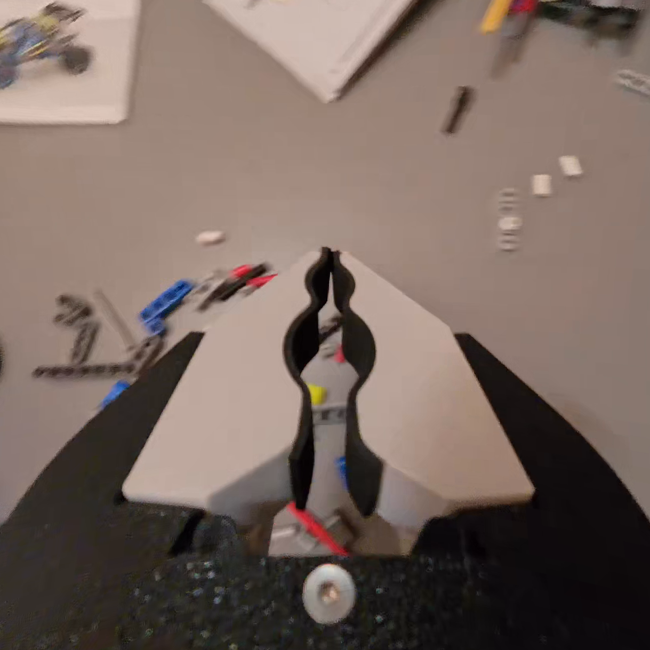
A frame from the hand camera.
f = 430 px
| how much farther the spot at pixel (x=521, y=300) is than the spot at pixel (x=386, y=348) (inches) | 4.4 |
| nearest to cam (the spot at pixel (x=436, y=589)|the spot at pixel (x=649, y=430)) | spot at pixel (x=436, y=589) |
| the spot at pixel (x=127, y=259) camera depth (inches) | 9.1 |
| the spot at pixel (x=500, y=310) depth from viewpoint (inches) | 8.1 |
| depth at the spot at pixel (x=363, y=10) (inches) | 8.4 |
